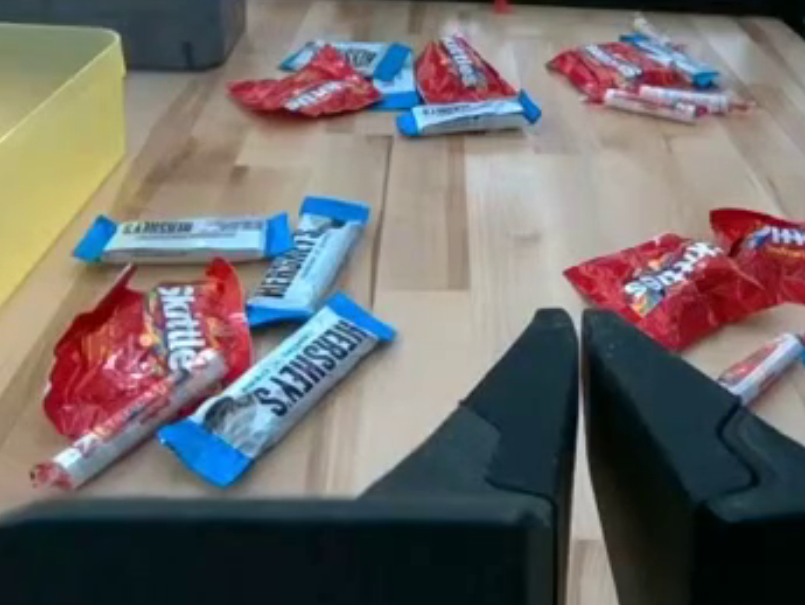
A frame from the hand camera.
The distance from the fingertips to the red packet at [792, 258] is 28.6 centimetres.
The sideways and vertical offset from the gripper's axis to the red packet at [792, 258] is 12.5 centimetres to the right and 9.2 centimetres down.
